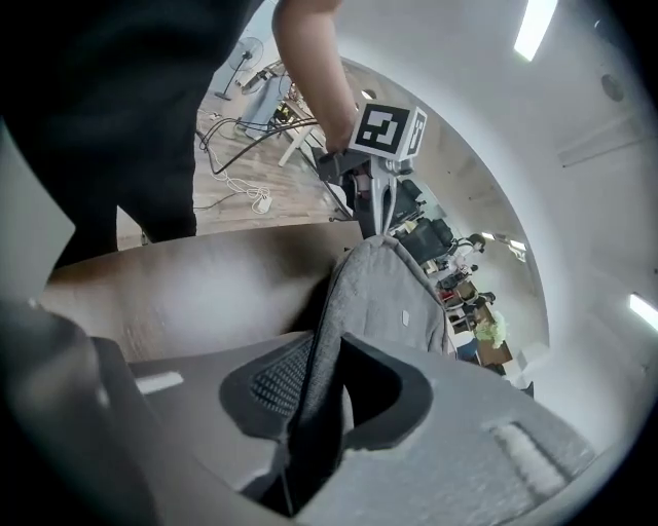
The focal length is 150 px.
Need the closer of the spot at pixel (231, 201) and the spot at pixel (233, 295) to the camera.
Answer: spot at pixel (233, 295)
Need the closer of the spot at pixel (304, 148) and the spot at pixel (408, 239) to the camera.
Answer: spot at pixel (408, 239)
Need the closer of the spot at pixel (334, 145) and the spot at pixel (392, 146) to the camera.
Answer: spot at pixel (392, 146)
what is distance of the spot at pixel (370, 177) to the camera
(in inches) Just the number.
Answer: 6.8
